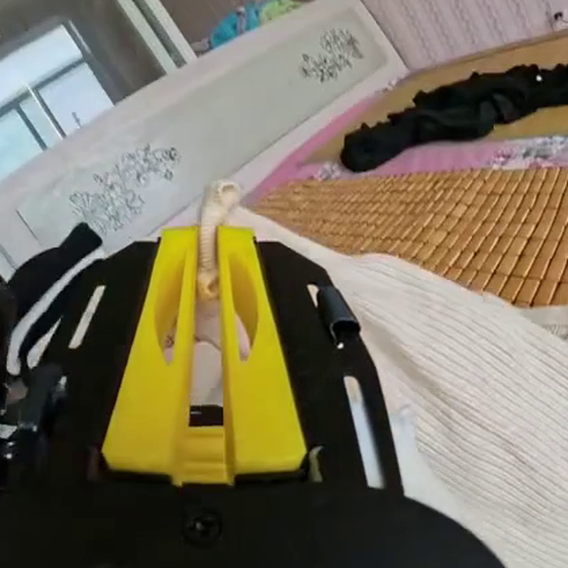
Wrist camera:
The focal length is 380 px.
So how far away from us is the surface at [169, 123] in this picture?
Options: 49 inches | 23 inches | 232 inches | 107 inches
49 inches

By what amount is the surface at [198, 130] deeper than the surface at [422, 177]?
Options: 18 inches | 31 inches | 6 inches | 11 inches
18 inches

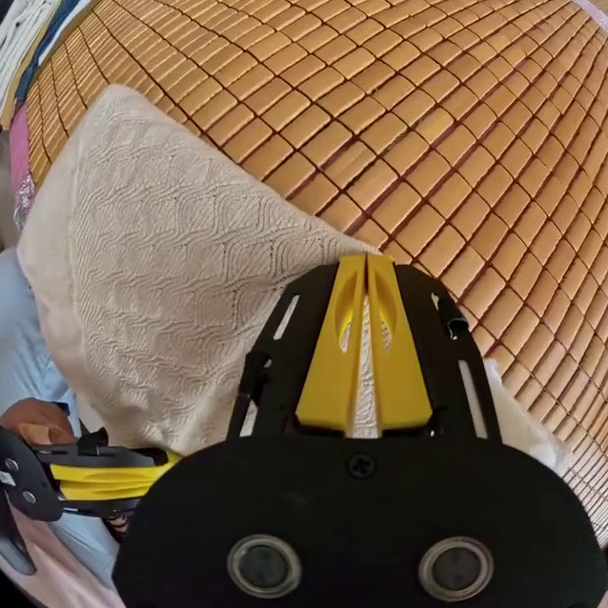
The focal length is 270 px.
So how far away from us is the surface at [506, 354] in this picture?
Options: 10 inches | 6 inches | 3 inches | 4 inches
6 inches

